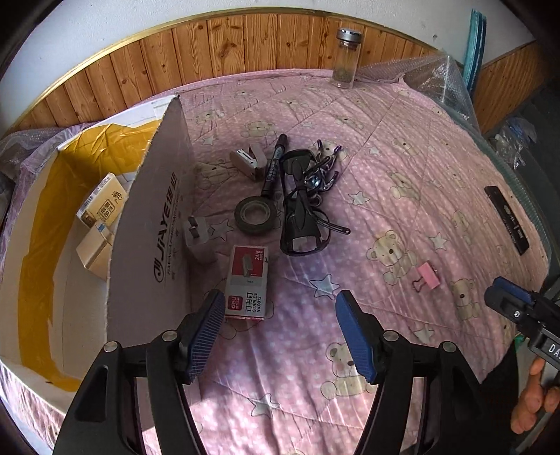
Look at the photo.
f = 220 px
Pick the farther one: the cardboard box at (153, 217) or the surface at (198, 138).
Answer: The surface at (198, 138) is further.
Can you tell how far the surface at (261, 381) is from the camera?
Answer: Close to 16.0 centimetres.
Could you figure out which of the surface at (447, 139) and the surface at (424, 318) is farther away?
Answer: the surface at (447, 139)
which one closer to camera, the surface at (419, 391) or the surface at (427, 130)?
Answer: The surface at (419, 391), by the look of it.
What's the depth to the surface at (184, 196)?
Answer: Around 21.4 centimetres.
